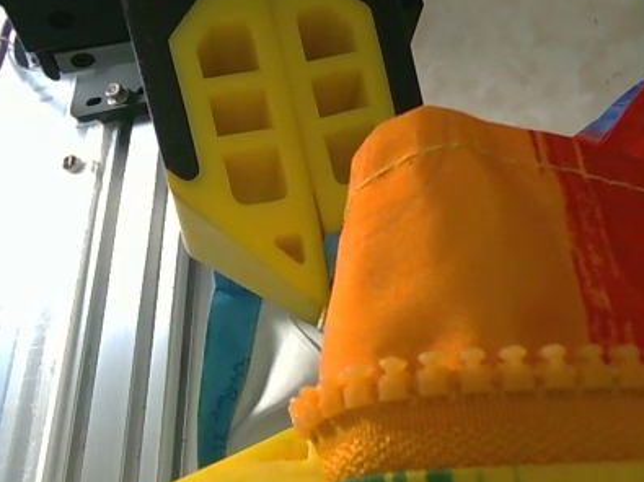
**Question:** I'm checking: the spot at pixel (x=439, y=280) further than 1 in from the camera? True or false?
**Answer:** True.

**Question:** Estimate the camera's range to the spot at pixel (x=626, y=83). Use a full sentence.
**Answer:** From the viewpoint of this photo, the spot at pixel (x=626, y=83) is 29.6 cm away.

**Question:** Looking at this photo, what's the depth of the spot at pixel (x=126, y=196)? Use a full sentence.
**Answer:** Seen from the camera, the spot at pixel (x=126, y=196) lies at a depth of 36.3 cm.

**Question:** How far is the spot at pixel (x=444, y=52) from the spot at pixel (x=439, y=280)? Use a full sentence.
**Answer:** The distance from the spot at pixel (x=444, y=52) to the spot at pixel (x=439, y=280) is 29.7 cm.

